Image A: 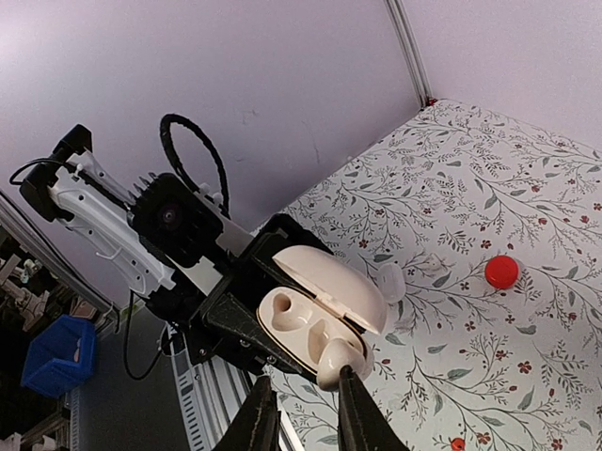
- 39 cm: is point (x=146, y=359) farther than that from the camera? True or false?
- true
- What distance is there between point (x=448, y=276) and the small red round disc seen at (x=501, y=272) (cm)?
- 8.1 cm
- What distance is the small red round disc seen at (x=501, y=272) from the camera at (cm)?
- 37.1 cm
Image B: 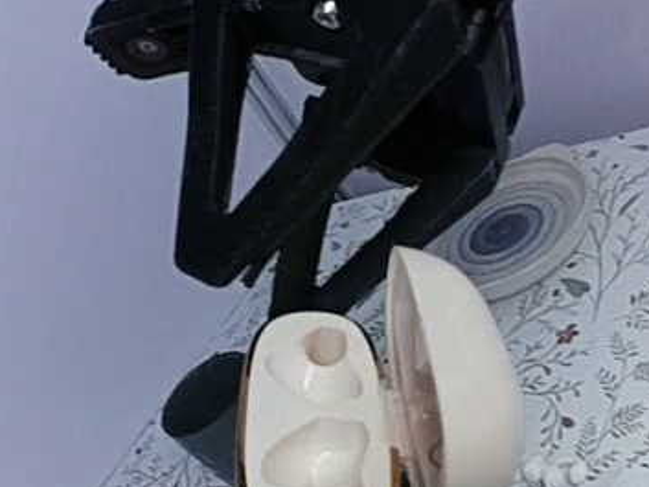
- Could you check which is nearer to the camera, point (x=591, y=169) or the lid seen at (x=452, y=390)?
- the lid seen at (x=452, y=390)
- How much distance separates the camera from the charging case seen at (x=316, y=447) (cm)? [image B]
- 8.4 cm
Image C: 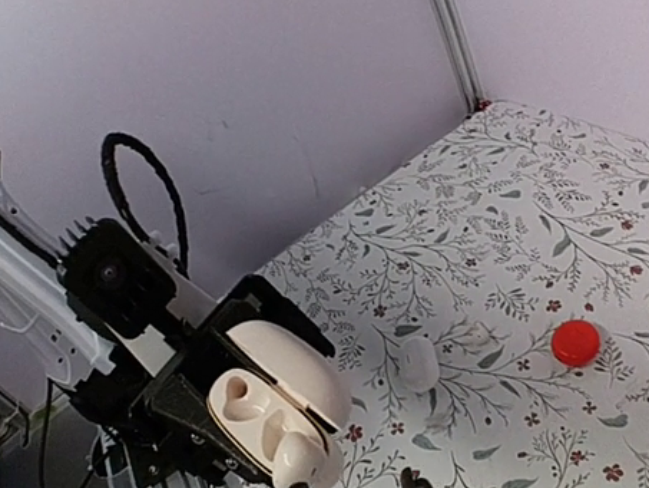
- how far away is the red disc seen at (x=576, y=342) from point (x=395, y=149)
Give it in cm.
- 54.9 cm
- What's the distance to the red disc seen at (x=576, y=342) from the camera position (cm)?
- 41.8 cm
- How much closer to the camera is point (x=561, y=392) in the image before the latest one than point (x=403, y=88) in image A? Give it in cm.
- 39.2 cm
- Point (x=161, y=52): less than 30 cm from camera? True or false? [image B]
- true
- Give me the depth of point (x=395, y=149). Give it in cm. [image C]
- 88.5 cm
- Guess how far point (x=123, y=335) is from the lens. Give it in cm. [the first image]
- 66.6 cm
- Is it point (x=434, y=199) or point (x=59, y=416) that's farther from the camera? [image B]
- point (x=59, y=416)
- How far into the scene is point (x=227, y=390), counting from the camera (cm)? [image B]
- 52.4 cm
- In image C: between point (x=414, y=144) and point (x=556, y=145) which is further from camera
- point (x=414, y=144)
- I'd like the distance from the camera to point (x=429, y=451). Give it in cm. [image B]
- 7.8 cm
